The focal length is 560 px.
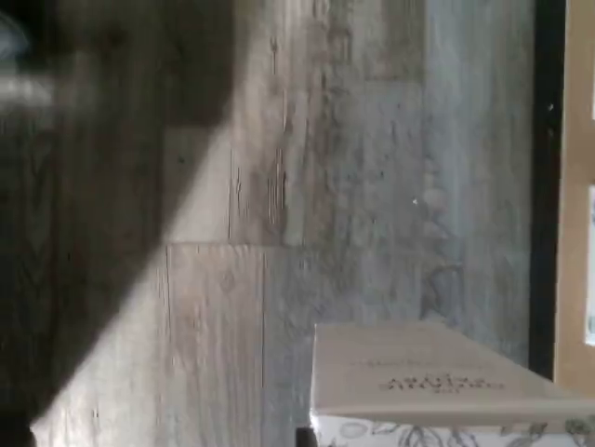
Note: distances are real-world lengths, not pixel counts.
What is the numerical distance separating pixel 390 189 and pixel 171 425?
291 millimetres

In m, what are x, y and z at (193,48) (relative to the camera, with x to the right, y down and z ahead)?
(-0.103, -0.169, 0.518)

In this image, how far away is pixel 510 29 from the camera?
0.503 m

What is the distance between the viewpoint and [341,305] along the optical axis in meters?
0.506

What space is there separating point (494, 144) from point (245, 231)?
236 mm

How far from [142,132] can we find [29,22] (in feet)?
0.496

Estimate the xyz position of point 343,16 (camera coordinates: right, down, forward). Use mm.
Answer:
(34, -197, 511)

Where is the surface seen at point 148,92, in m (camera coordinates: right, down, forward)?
(-0.145, -0.130, 0.519)

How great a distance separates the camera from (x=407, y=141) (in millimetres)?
506

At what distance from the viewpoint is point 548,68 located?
47.8 cm

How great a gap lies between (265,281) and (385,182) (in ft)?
0.462

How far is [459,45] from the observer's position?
0.505 meters

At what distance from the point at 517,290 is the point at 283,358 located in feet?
0.716

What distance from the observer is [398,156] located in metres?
0.506

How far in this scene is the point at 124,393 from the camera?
515 millimetres

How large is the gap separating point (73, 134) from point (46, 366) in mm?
215

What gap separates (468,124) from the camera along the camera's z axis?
19.86 inches

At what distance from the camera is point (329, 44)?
0.511 meters
